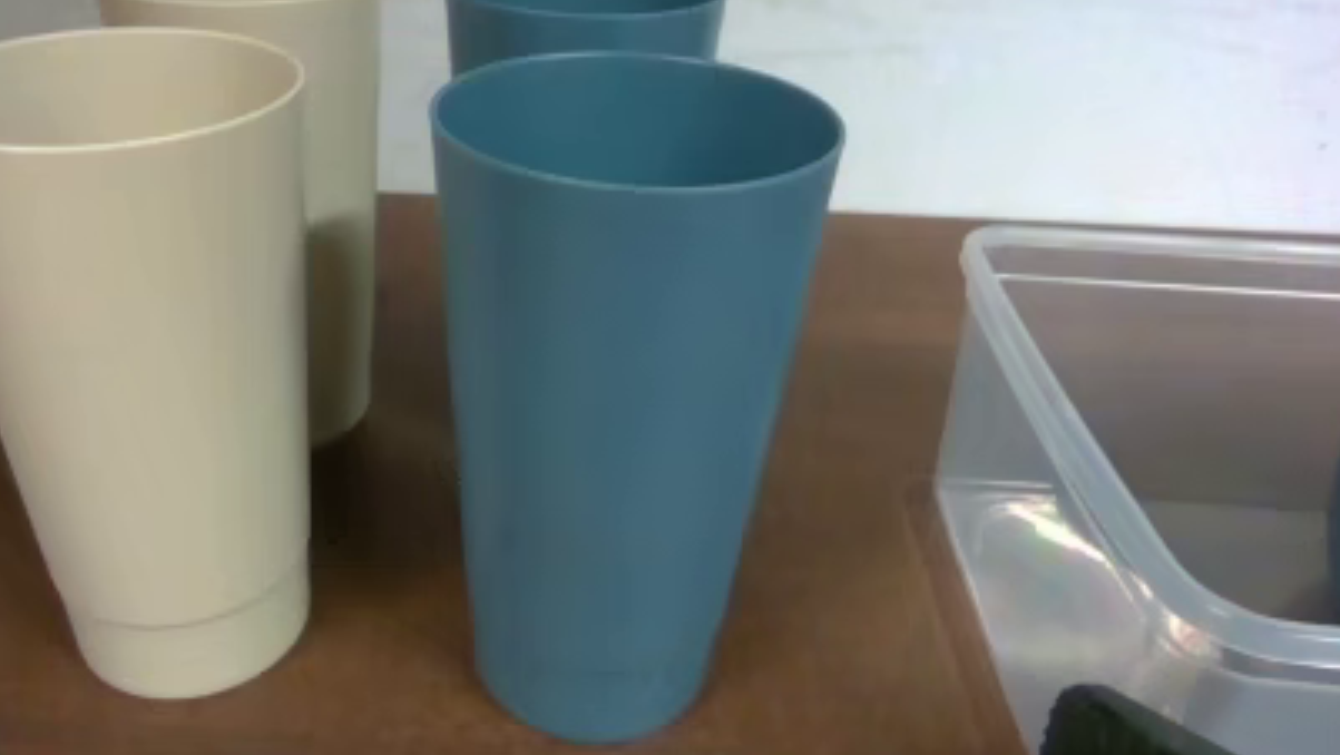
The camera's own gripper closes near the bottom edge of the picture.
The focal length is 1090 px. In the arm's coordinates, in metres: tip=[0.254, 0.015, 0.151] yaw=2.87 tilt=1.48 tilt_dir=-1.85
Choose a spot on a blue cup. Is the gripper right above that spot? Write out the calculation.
Blue cup: at (589, 285)
Going straight down, the gripper lands: below the picture
Error right in the picture ≈ 0.013 m
Error up in the picture ≈ 0.127 m
Picture right, in the arm's axes = (cos(yaw), sin(yaw)) = (cos(2.87), sin(2.87)) = (-0.963, 0.268)
Picture up, in the arm's axes = (-sin(yaw), cos(yaw)) = (-0.268, -0.963)
Move = error right × picture right + error up × picture up = 0.013 × (-0.963, 0.268) + 0.127 × (-0.268, -0.963) = (-0.047, -0.119) m
Goal = tip + move = (0.254, 0.015) + (-0.047, -0.119) = (0.207, -0.104) m
Length of the move = √((-0.047)² + (-0.119)²) = 0.128 m
Lined up (within 0.02 m)? 0.128 ≥ 0.02, so no
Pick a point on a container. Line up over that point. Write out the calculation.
Container: at (1164, 349)
Going straight down, the gripper lands: below the picture
Error right in the picture ≈ 0.218 m
Error up in the picture ≈ 0.251 m
Picture right, in the arm's axes = (cos(yaw), sin(yaw)) = (cos(2.87), sin(2.87)) = (-0.963, 0.268)
Picture up, in the arm's axes = (-sin(yaw), cos(yaw)) = (-0.268, -0.963)
Move = error right × picture right + error up × picture up = 0.218 × (-0.963, 0.268) + 0.251 × (-0.268, -0.963) = (-0.277, -0.183) m
Goal = tip + move = (0.254, 0.015) + (-0.277, -0.183) = (-0.023, -0.168) m
Length of the move = √((-0.277)² + (-0.183)²) = 0.332 m
Lined up to begin with (within 0.02 m)? 0.332 ≥ 0.02, so no
